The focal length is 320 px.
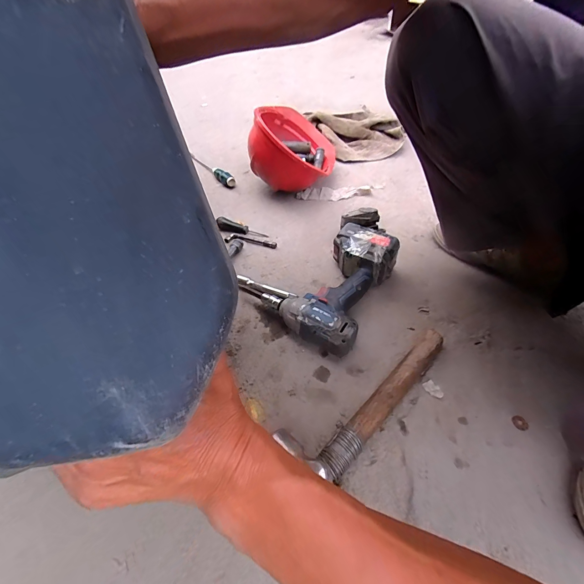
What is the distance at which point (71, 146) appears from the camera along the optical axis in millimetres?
105

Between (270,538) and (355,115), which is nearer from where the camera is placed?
(270,538)

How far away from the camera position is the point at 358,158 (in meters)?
0.94

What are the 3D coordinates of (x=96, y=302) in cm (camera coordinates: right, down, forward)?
(-6.8, 0.4, 11.0)

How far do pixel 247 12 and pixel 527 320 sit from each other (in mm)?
595

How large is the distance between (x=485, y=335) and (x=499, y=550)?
0.948 feet

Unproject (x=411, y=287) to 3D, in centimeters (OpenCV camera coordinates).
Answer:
(22.6, -0.9, 59.9)

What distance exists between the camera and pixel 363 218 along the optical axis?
2.115 feet

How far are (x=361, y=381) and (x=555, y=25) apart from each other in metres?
0.46

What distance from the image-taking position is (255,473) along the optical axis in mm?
186

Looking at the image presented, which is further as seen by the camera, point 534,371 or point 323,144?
point 323,144

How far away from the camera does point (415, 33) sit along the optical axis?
34.4 centimetres

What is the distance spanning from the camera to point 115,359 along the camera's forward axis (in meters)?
0.11

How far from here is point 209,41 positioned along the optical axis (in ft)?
1.05

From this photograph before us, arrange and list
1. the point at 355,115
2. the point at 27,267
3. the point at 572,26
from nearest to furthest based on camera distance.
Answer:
the point at 27,267 → the point at 572,26 → the point at 355,115

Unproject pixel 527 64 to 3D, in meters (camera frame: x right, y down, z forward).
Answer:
(0.245, -0.236, 0.329)

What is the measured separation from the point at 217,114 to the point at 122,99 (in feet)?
4.44

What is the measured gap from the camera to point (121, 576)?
337 millimetres

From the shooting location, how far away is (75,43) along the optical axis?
10.6 cm

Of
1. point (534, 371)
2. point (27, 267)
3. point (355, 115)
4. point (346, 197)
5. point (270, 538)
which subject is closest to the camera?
point (27, 267)

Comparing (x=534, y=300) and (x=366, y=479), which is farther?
(x=534, y=300)

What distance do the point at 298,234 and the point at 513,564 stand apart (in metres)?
0.61

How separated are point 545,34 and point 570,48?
0.100ft
